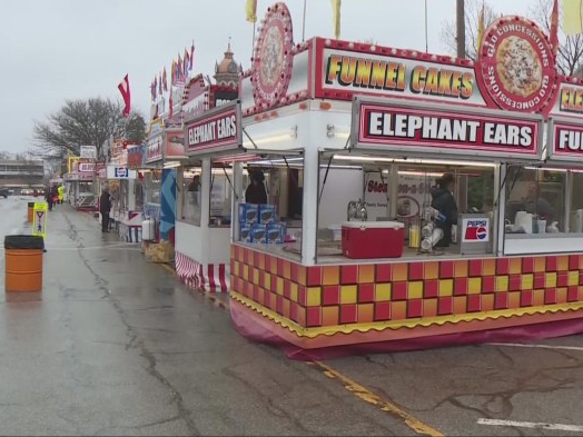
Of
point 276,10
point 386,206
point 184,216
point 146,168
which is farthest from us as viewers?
point 146,168

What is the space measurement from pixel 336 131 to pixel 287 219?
356cm

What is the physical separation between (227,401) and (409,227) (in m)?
3.55

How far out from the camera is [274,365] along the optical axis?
19.5ft

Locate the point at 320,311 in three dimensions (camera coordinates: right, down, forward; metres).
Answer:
(0.29, 0.93, 6.00)

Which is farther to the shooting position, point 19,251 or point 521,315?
point 19,251

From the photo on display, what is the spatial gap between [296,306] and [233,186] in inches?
143

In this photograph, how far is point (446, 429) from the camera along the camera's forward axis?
14.3ft

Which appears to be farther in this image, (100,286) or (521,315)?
(100,286)

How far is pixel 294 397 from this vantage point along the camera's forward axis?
16.6 feet

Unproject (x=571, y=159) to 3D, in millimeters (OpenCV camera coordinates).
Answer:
(3201, -675, 6765)

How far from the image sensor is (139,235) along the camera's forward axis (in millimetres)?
18955

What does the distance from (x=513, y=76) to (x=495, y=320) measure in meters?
2.82

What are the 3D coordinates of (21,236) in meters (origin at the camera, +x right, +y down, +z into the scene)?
(-4.34, 0.29, 9.98)

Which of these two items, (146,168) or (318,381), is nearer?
(318,381)

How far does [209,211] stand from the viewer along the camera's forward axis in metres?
10.6

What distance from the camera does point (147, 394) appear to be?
16.7 feet

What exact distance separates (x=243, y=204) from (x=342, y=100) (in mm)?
2910

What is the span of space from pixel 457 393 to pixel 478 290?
73.6 inches

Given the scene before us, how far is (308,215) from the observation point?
19.8 feet

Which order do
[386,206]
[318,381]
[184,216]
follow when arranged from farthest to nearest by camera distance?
[184,216] → [386,206] → [318,381]

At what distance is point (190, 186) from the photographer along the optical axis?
1208 centimetres

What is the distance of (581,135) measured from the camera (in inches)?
268
